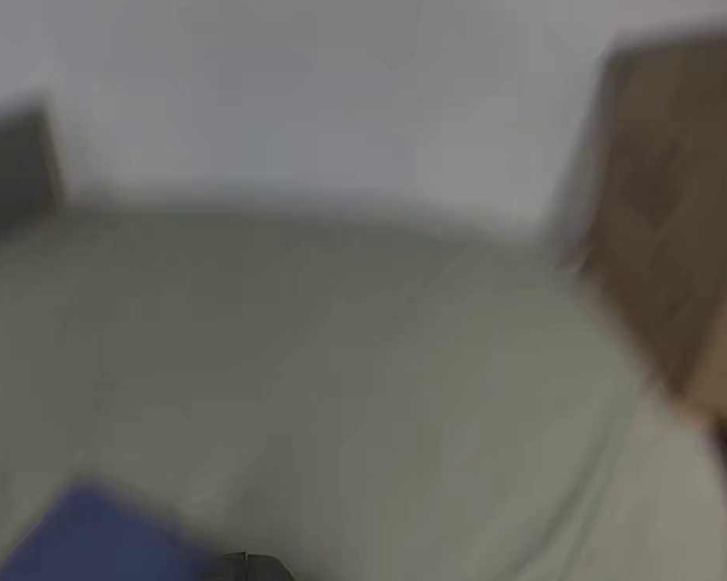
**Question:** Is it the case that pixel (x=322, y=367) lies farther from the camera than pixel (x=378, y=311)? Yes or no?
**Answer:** no

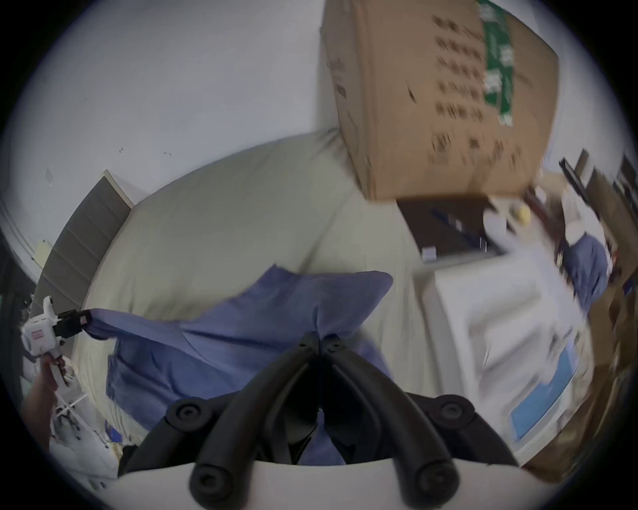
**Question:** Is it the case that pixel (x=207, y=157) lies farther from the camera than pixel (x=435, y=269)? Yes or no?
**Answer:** yes

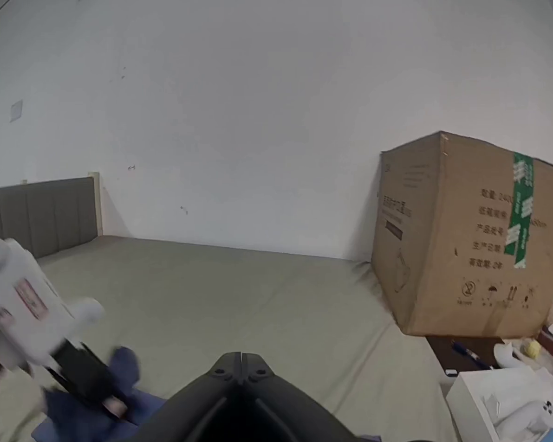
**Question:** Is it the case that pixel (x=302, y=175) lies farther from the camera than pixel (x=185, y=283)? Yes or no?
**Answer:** yes

